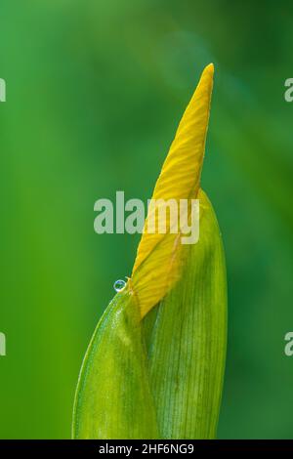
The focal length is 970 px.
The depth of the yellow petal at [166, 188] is 13.3 cm.
